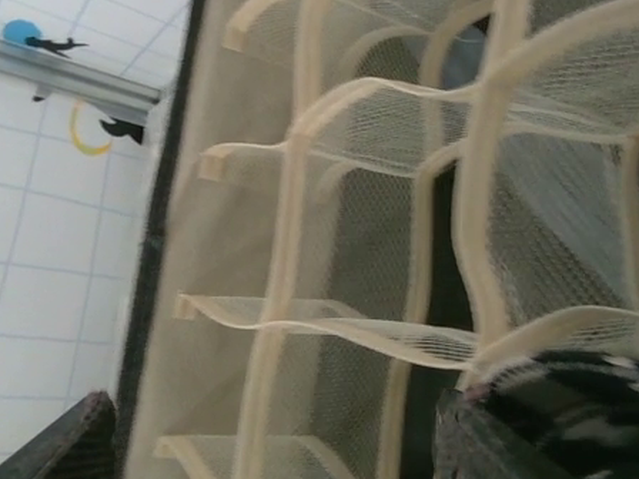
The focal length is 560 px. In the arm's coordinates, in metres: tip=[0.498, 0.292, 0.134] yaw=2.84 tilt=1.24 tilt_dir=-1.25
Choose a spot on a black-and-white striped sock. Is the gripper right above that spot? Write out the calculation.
Black-and-white striped sock: at (614, 424)
Spot straight below the gripper: (462, 428)
Gap right in the picture ≈ 0.029 m
Gap up in the picture ≈ 0.000 m
Picture right, in the arm's axes = (cos(yaw), sin(yaw)) = (cos(2.84), sin(2.84)) = (-0.955, 0.297)
Picture up, in the arm's axes = (-sin(yaw), cos(yaw)) = (-0.297, -0.955)
Move = gap right × picture right + gap up × picture up = 0.029 × (-0.955, 0.297) + 0.000 × (-0.297, -0.955) = (-0.028, 0.009) m
New position = tip + move = (0.498, 0.292) + (-0.028, 0.009) = (0.470, 0.301) m
Length of the move = √((-0.028)² + 0.009²) = 0.029 m
Lined up (within 0.02 m)? 0.029 ≥ 0.02, so no
